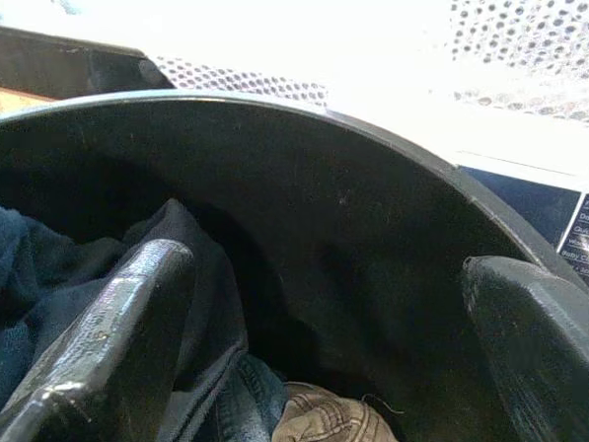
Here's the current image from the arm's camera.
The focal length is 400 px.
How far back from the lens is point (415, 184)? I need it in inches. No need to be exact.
7

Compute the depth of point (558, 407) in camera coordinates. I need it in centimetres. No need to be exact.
7

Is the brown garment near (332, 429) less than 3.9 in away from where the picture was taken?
no

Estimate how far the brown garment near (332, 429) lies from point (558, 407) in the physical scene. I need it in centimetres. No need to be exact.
17

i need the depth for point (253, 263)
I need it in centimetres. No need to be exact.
25

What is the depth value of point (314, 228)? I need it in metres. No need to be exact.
0.22

